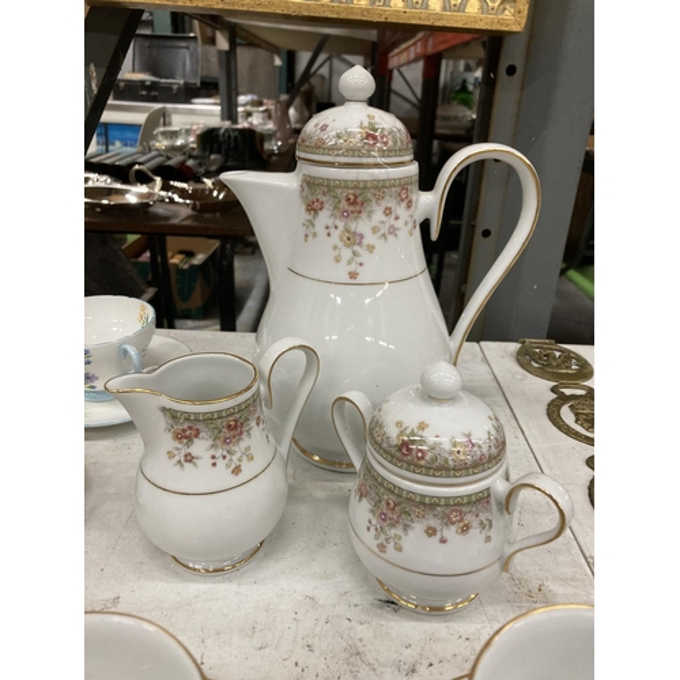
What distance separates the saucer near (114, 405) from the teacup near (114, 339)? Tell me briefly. Looks like 95 mm.
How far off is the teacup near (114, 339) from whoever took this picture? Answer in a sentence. The depth is 703 mm.
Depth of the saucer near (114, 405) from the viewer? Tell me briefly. 623 mm or so.
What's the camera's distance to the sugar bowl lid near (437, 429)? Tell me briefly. Roughly 445 mm from the viewpoint.
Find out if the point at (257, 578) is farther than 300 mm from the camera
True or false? true
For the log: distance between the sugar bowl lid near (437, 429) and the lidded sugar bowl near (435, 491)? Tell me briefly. Approximately 31 mm.
